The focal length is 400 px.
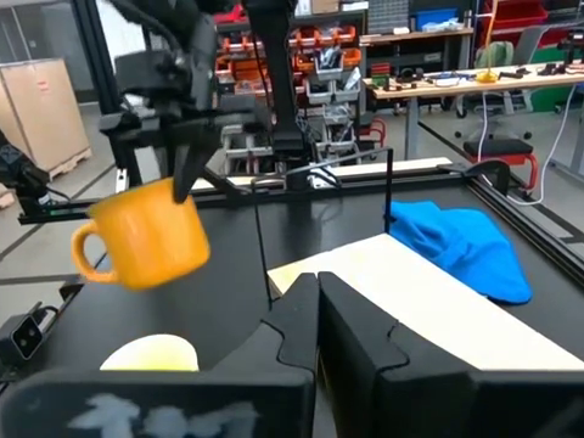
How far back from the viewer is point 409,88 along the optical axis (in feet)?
6.956

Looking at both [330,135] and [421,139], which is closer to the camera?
[330,135]

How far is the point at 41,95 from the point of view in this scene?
10.810 feet

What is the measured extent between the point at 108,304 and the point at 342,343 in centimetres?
57.0

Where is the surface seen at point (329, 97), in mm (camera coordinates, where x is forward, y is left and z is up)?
(2053, -190, 630)

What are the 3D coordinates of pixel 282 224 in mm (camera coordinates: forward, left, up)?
(743, 18, -10)

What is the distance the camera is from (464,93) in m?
2.054

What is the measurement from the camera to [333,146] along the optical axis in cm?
215.0

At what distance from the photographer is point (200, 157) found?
0.408m

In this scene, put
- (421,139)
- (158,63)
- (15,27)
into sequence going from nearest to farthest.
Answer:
1. (158,63)
2. (421,139)
3. (15,27)

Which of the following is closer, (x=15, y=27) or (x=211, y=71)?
(x=211, y=71)

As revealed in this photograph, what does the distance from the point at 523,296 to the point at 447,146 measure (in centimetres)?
278.9

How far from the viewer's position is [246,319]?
0.516 metres

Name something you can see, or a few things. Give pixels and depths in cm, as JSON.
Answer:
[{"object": "orange-brown handled ceramic mug", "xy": [144, 235], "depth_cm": 37.0}]

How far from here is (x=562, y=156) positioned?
2823 millimetres

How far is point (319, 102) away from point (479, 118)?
2.109m

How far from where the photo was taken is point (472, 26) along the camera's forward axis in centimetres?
347.3

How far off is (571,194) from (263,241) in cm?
244.8
